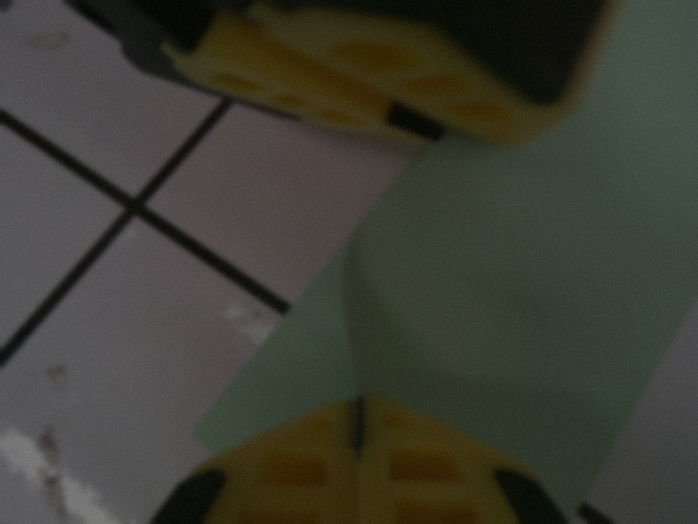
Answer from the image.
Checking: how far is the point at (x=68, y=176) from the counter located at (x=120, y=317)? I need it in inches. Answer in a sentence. The real-world distance between the point at (x=68, y=176) and the counter located at (x=120, y=317) is approximately 2.0 inches.
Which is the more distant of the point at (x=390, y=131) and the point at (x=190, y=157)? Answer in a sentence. Depth comparison of the point at (x=390, y=131) and the point at (x=190, y=157): the farther is the point at (x=190, y=157).
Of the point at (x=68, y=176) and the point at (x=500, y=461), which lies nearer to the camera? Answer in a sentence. Measured from the camera, the closer of the point at (x=68, y=176) and the point at (x=500, y=461) is the point at (x=500, y=461).
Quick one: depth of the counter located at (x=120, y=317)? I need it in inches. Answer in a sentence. Relative to the camera, the counter located at (x=120, y=317) sits at a depth of 4.9 inches.
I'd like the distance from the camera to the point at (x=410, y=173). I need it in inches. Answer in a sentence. The camera is separated from the point at (x=410, y=173) by 5.5 inches.
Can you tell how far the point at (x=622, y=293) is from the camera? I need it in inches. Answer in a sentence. The distance from the camera to the point at (x=622, y=293) is 5.1 inches.
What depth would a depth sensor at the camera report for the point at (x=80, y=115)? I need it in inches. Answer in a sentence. The range from the camera to the point at (x=80, y=115) is 5.5 inches.
